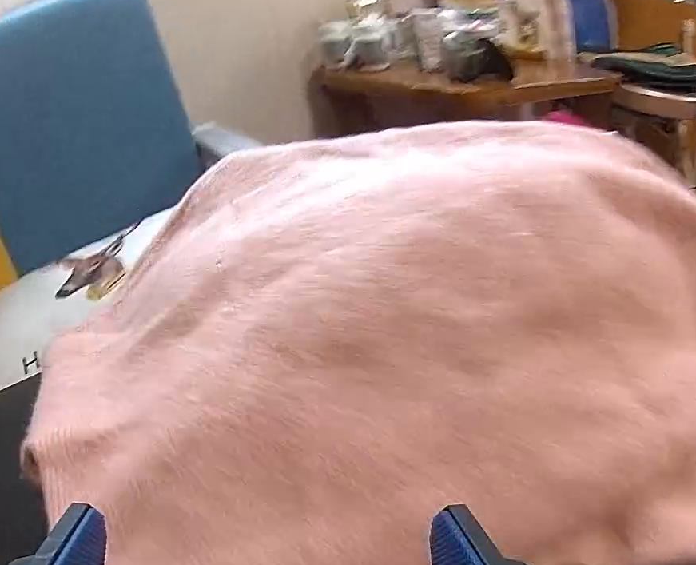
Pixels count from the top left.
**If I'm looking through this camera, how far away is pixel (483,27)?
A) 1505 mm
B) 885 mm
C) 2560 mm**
B) 885 mm

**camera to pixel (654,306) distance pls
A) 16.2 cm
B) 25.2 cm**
B) 25.2 cm

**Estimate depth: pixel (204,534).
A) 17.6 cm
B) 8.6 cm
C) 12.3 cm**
A) 17.6 cm

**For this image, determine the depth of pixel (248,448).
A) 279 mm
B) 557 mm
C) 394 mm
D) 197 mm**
D) 197 mm

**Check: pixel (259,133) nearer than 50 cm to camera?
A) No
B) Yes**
A) No

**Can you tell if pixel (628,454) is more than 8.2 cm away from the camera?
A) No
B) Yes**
B) Yes

